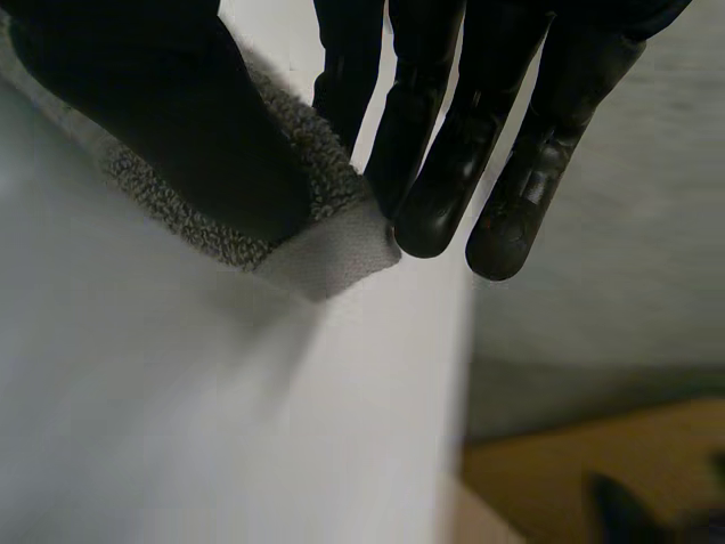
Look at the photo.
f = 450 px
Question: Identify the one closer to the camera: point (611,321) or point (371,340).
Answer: Point (371,340) is closest.

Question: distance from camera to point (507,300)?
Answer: Depth: 0.774 m.

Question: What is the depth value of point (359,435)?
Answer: It's roughly 0.356 m from the lens.

